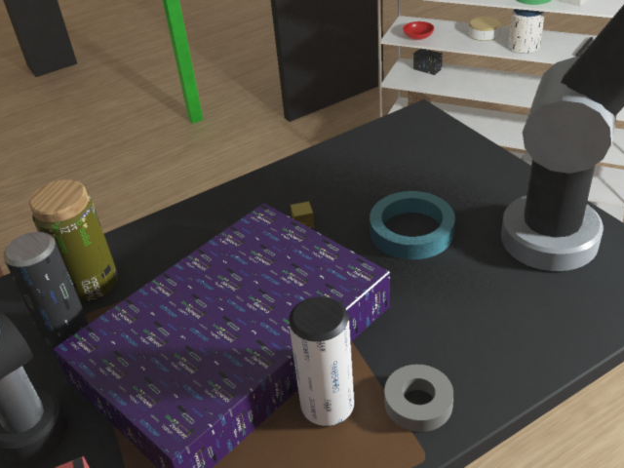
How do the block located at (302, 214) and the can located at (323, 360) compare, which is closer to the camera? can
How do the spot at (39, 272) and the spot at (132, 182) compare, which is closer to the camera? spot at (39, 272)
How do the box located at (215, 337) and the spot at (129, 247) compare, which is closer to the camera? box located at (215, 337)
How do the spot at (205, 344) and the spot at (404, 256) compare, which is closer to the camera? spot at (205, 344)
Tell me how far into the scene the spot at (605, 135) sits, measured from the camera. In cm, please. 71.5
What distance separates the spot at (551, 179) from the camera? In cm, please. 78.8
distance from the block located at (302, 214) to the can located at (323, 360)? In cm, please. 31.7
Taking depth into account, what's the distance between the spot at (129, 247) and the box located at (215, 337)? In cm, please. 26.5
